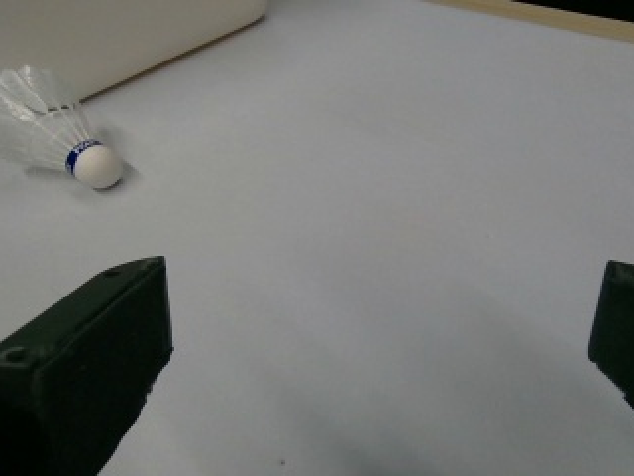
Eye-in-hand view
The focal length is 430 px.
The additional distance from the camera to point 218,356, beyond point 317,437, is 2.8cm.
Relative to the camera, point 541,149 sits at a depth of 23.7cm.
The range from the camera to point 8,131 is 25.2cm.
